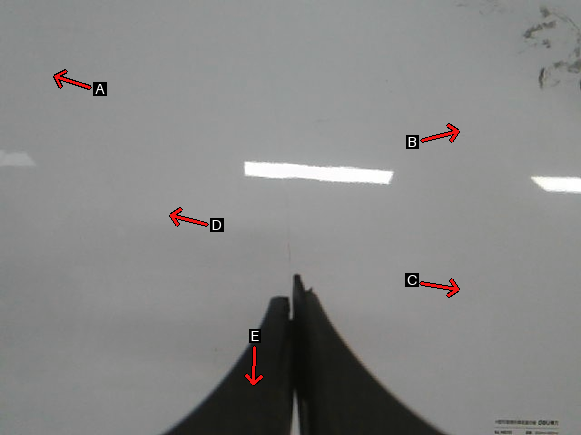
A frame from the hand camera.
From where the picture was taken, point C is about 32.7 centimeters away.
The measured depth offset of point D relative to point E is 24.8 centimeters.
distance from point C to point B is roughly 11.5 centimeters
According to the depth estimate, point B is 32.6 centimeters from the camera.
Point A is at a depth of 31.9 centimeters.
